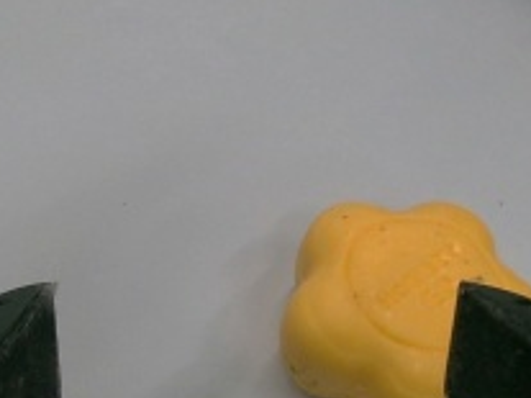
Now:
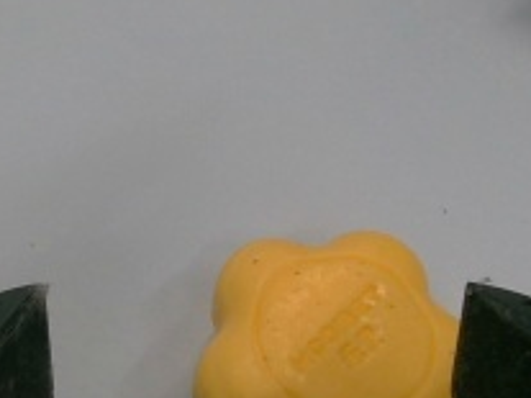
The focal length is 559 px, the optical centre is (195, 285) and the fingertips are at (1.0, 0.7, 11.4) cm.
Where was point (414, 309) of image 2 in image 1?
[486, 267]
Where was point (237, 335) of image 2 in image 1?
[328, 276]
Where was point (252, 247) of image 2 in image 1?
[340, 207]
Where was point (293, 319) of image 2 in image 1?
[380, 266]
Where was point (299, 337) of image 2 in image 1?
[385, 281]
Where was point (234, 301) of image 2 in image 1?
[325, 249]
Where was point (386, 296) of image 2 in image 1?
[461, 254]
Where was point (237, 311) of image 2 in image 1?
[328, 257]
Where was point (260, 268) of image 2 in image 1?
[349, 223]
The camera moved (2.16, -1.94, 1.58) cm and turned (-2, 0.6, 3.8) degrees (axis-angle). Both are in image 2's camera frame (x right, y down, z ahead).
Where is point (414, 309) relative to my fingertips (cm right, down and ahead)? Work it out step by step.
Same point in image 1: (486, 267)
Lens distortion: small
With the camera's turn undone = (486, 267) rotated by (2, -0.6, -3.8) degrees = (477, 229)
Disparity in y = 229 - 309 = -80 px
Pixels from centre = 229 - 285 = -56 px
Depth = (focal length × move down - pixels from centre × move ahead) / disparity = (559 × (-1.94) - (-56) × 1.58) / (-80) = (-1084.46 - (-88.48)) / (-80) = -995.98 / (-80) = 12.4 cm
Right of the camera = (x - centre x) × depth / focal length = (414 - 195) × 12.4 / 559 = 4.9 cm
Down from the camera = (y - centre y) × depth / focal length = (309 - 285) × 12.4 / 559 = 0.5 cm
Offset = (right, down, depth) - fingertips = (4.9, 0.5, 12.4) - (1.0, 0.7, 11.4) = (3.9, -0.2, 1.0) cm
Is that point where the fingertips would close? maybe
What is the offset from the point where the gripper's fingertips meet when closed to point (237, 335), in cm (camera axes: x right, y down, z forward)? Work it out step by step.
Same point in image 1: (328, 276)
Lens distortion: small
With the camera's turn undone = (328, 276) rotated by (2, -0.6, -3.8) degrees = (320, 248)
Disparity in y = 248 - 335 = -87 px
Pixels from centre = 248 - 285 = -37 px
Depth = (focal length × move down - pixels from centre × move ahead) / disparity = (559 × (-1.94) - (-37) × 1.58) / (-87) = (-1084.46 - (-58.46)) / (-87) = -1026 / (-87) = 11.8 cm
Right of the camera = (x - centre x) × depth / focal length = (237 - 195) × 11.8 / 559 = 0.9 cm
Down from the camera = (y - centre y) × depth / focal length = (335 - 285) × 11.8 / 559 = 1.1 cm
Offset = (right, down, depth) - fingertips = (0.9, 1.1, 11.8) - (1.0, 0.7, 11.4) = (-0.1, 0.4, 0.4) cm
Is that point where the fingertips would close? yes
